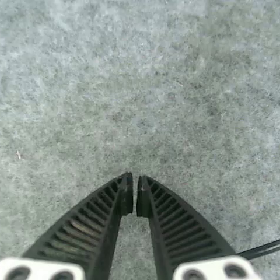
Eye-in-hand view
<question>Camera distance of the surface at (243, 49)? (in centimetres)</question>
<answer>14.4 cm.</answer>
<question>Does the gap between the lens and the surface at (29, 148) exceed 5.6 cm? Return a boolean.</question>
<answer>True</answer>
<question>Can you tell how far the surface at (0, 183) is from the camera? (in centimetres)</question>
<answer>12.8 cm.</answer>
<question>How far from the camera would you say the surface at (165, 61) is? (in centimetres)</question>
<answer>14.0 cm.</answer>
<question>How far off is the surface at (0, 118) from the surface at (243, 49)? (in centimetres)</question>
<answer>13.1 cm.</answer>
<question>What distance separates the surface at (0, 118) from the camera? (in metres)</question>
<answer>0.131 m.</answer>
